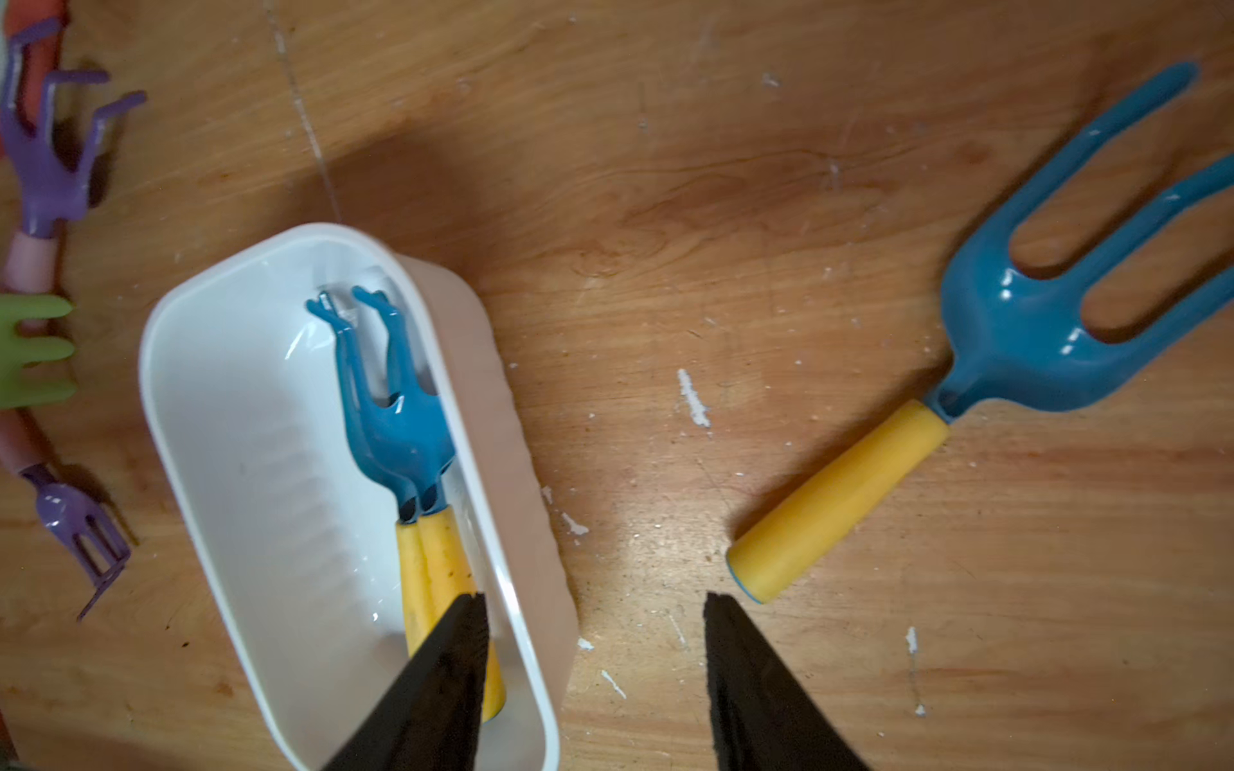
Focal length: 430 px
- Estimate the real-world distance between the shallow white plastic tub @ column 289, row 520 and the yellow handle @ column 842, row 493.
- 28.6 centimeters
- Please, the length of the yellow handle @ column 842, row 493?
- 10.0 centimeters
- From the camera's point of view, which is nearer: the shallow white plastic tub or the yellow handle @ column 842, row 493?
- The yellow handle
